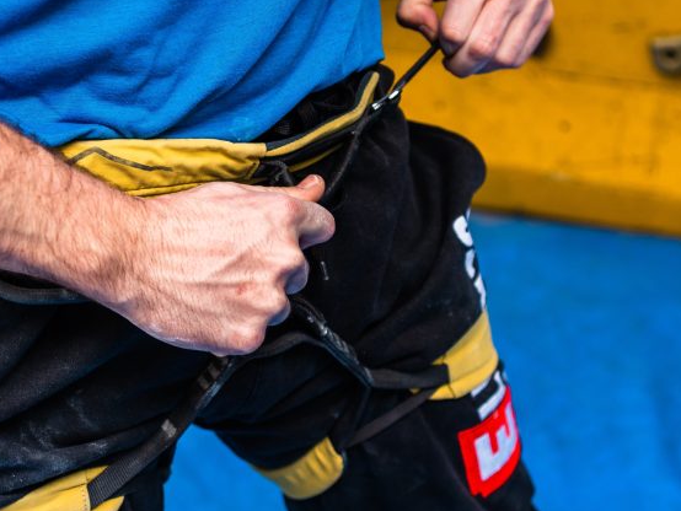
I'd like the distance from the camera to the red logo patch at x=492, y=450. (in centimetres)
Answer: 136.8 centimetres.
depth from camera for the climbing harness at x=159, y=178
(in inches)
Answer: 43.8 inches.
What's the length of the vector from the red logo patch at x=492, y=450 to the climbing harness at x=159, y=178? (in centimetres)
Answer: 37.2 centimetres.
